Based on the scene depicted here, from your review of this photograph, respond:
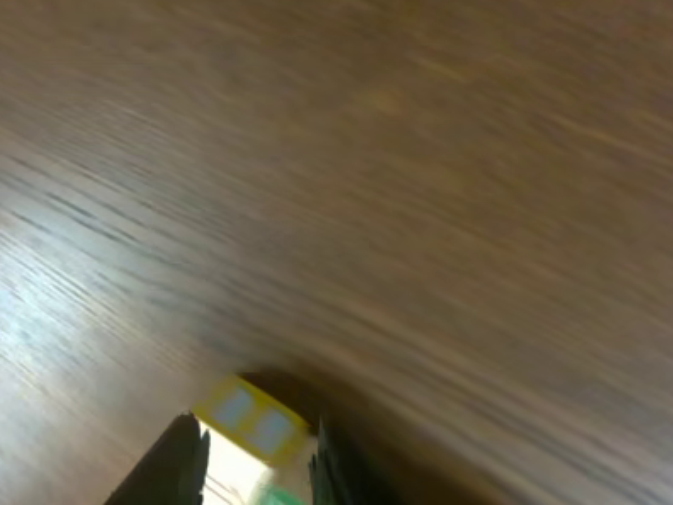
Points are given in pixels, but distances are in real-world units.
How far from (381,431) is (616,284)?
7.8 centimetres

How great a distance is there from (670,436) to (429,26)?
122 mm

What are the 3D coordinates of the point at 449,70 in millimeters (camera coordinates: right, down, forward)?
(29, -48, 151)

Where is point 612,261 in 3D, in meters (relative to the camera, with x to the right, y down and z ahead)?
(0.068, 0.002, 0.150)

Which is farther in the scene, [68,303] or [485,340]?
[68,303]

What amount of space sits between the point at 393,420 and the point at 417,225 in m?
0.061

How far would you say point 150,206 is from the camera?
0.605ft

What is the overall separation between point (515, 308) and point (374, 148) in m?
0.058

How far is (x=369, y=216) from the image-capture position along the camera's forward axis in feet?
0.539

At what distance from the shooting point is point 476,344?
6.42 inches

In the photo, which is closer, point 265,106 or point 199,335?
point 265,106

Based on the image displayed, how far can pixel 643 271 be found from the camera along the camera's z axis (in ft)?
0.486

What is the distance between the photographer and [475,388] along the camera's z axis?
166 mm

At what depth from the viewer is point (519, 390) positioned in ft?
0.532

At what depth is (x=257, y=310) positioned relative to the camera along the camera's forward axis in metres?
0.180

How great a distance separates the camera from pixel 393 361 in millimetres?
171

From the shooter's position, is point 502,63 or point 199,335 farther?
point 199,335

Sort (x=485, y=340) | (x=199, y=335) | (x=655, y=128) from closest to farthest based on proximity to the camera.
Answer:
(x=655, y=128), (x=485, y=340), (x=199, y=335)

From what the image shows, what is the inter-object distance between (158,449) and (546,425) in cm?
12.0

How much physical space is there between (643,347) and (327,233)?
0.285 ft

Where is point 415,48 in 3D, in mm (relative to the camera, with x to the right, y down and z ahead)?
(21, -55, 152)

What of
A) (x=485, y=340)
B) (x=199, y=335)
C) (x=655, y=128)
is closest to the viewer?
(x=655, y=128)

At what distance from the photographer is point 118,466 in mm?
211
